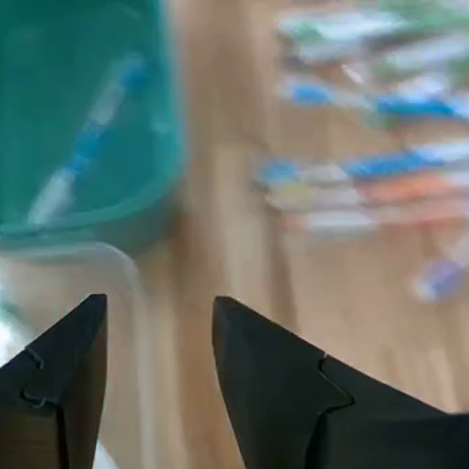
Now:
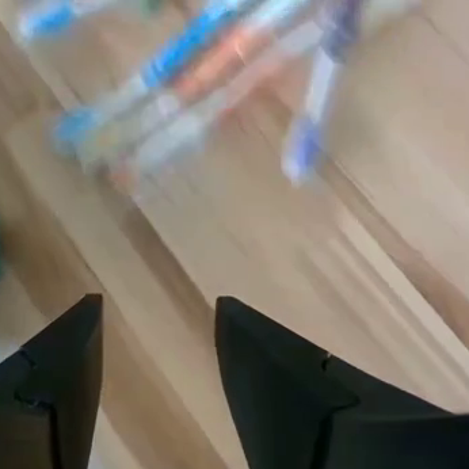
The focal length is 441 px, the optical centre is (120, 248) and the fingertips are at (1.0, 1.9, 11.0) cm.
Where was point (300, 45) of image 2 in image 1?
out of view
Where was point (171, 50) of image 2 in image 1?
[374, 162]
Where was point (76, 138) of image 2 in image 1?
[269, 179]
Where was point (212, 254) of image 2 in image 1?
[323, 311]
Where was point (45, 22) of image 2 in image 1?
[297, 94]
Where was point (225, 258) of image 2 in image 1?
[332, 320]
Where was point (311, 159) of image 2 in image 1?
[439, 292]
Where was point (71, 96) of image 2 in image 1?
[281, 151]
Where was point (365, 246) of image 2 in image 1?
[441, 374]
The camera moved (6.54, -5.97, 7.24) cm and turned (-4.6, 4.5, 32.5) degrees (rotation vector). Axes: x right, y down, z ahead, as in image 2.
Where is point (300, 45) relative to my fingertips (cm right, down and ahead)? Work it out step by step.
Same point in image 1: out of view, so can't triangulate
Depth ≈ 24.4 cm
Right of the camera ≈ 10.0 cm
Down from the camera ≈ -11.4 cm
From the fingertips = (right, down, depth) − fingertips = (10.0, -11.4, 24.4) − (1.0, 1.9, 11.0) = (9.0, -13.3, 13.4) cm
Would closing now pinch that exact spot? no
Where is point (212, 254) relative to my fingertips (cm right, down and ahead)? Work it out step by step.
Same point in image 1: (323, 311)
Lens distortion: small
With the camera's turn undone = (323, 311) rotated by (4.6, -4.5, -32.5) degrees = (277, 170)
Disparity in y = 170 − 254 = -84 px
Pixels from centre = 170 − 248 = -78 px
Depth = (focal length × move down − pixels from centre × move ahead) / disparity = (441 × (-5.97) − (-78) × 7.24) / (-84) = (-2632.77 − (-564.72)) / (-84) = -2068.05 / (-84) = 24.6 cm
Right of the camera = (x − centre x) × depth / focal length = (212 − 120) × 24.6 / 441 = 5.1 cm
Down from the camera = (y − centre y) × depth / focal length = (254 − 248) × 24.6 / 441 = 0.3 cm
From the fingertips = (right, down, depth) − fingertips = (5.1, 0.3, 24.6) − (1.0, 1.9, 11.0) = (4.1, -1.6, 13.6) cm
Would closing now pinch that exact spot? no
